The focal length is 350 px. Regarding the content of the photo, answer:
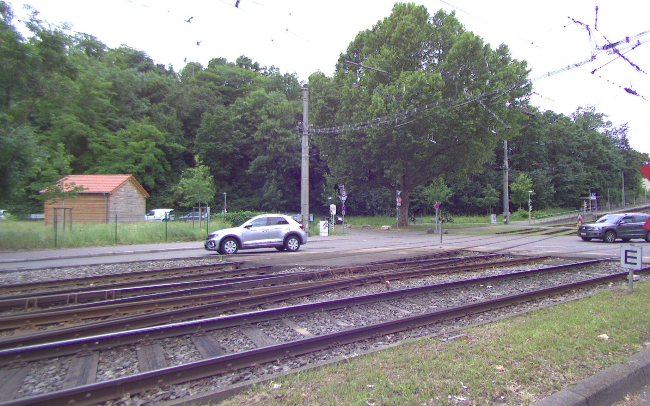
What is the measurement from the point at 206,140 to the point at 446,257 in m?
47.3

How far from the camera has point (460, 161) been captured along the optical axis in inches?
1482

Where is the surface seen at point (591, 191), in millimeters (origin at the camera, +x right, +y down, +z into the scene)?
(45247, -1891, 58063)

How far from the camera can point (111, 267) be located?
32.8ft

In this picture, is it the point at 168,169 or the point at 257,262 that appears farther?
the point at 168,169

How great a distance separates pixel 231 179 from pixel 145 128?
14.0 meters

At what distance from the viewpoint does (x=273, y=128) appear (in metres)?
51.1

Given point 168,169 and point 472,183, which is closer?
point 168,169

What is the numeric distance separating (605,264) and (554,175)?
5909 centimetres

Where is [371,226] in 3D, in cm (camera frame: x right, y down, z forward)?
(464, 232, 3499)

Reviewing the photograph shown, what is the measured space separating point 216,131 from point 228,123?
2076 mm

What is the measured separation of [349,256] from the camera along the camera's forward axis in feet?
38.2

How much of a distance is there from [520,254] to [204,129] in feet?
154

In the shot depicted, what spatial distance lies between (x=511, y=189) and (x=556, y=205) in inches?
432

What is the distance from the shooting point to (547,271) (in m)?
9.42

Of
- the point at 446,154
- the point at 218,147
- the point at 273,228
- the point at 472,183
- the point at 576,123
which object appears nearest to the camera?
the point at 273,228

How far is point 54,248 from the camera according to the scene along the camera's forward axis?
1632cm

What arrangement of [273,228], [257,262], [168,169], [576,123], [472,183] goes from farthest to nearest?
[576,123]
[472,183]
[168,169]
[273,228]
[257,262]

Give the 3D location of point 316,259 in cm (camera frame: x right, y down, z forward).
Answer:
(-28, 171, 1091)

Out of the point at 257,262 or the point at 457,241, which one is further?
the point at 457,241

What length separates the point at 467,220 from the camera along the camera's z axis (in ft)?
138

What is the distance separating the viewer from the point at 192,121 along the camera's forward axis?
192 feet

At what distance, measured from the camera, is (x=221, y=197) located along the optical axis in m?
53.1
